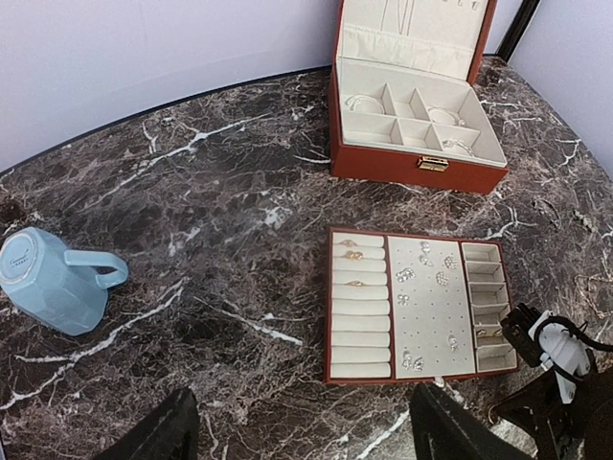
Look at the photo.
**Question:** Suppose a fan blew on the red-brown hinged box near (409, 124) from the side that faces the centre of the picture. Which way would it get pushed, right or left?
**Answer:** right

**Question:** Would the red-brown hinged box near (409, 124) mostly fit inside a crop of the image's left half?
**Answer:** no

